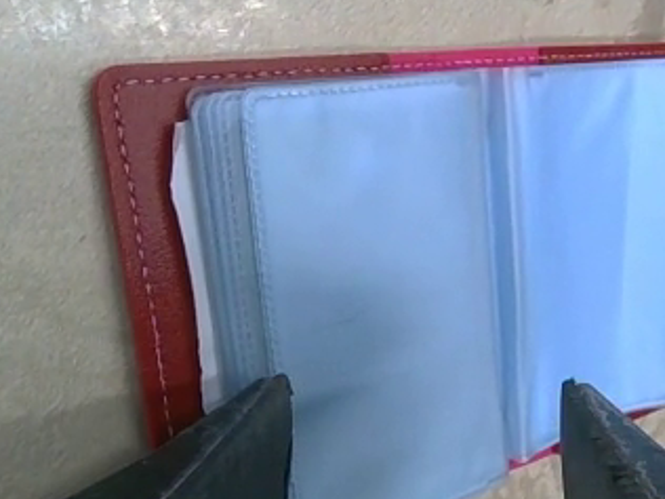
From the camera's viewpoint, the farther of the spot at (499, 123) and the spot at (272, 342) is the spot at (499, 123).
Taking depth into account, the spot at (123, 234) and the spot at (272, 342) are 3.2 cm apart.
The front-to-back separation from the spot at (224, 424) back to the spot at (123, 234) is 2.6 cm.
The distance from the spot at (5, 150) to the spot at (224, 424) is 5.6 cm.
